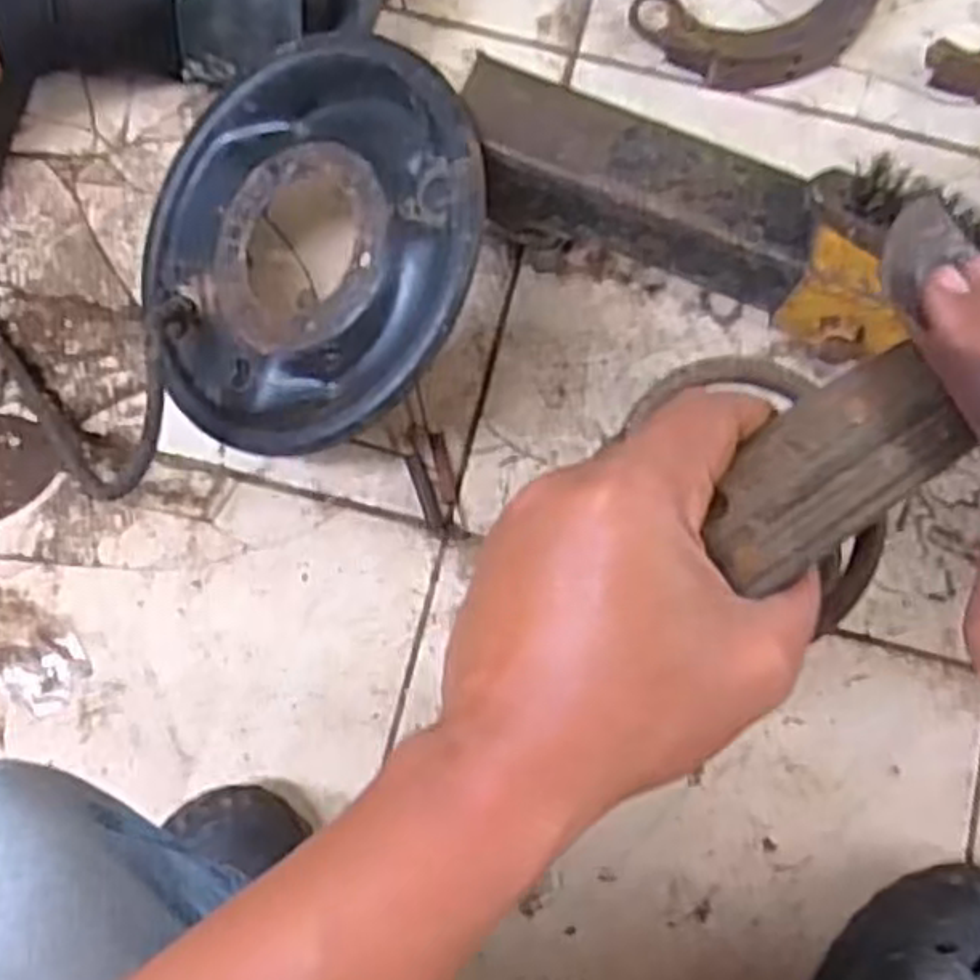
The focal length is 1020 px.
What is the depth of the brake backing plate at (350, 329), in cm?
68.6
